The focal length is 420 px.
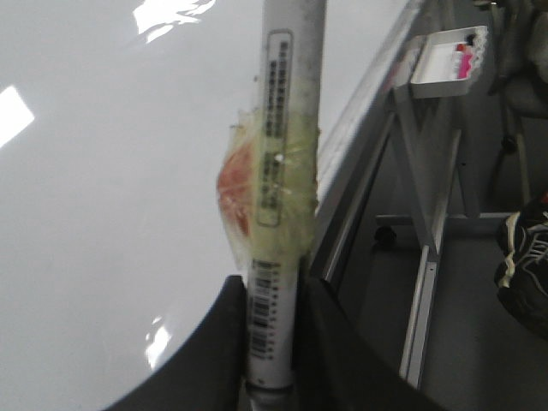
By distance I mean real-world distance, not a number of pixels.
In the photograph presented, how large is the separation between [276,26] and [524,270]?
763 millimetres

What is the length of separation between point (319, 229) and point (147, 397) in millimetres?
246

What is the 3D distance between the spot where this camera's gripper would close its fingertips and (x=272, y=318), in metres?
0.01

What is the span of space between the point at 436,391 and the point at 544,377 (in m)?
0.25

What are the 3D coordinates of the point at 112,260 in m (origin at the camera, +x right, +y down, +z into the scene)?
(-0.081, 0.036, 0.212)

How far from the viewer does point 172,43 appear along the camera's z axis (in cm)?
30.7

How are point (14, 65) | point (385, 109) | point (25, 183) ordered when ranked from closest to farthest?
point (25, 183) → point (14, 65) → point (385, 109)

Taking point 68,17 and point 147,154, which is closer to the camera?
point 147,154

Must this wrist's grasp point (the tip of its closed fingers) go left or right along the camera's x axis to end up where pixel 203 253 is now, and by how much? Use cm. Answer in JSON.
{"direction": "left", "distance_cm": 3.9}

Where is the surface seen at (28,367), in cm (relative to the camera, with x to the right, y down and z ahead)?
(-10.1, 7.4, 17.5)

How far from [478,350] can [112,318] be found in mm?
1140

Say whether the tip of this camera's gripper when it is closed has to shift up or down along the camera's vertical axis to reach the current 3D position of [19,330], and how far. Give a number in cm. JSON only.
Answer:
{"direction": "down", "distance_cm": 2.7}

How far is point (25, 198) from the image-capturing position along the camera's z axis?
0.21 m

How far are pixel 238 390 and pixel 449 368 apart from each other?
1179mm

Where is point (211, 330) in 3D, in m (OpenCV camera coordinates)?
(-0.013, 0.028, 0.084)

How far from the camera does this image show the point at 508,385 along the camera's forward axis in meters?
1.00

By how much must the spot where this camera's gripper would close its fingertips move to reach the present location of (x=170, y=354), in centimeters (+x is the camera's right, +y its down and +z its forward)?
(-4.9, 4.6, 8.5)

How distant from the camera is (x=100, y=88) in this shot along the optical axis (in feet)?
0.85

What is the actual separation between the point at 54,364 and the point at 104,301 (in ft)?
0.10

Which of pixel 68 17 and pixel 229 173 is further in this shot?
pixel 68 17

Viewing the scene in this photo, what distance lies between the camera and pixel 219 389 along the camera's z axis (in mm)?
65

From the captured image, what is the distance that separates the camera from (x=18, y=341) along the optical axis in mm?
178

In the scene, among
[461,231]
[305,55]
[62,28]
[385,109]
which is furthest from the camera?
[461,231]

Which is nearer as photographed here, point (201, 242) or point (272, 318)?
point (272, 318)

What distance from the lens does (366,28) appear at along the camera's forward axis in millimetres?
462

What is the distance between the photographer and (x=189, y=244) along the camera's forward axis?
23.4 centimetres

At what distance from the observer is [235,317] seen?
0.293 feet
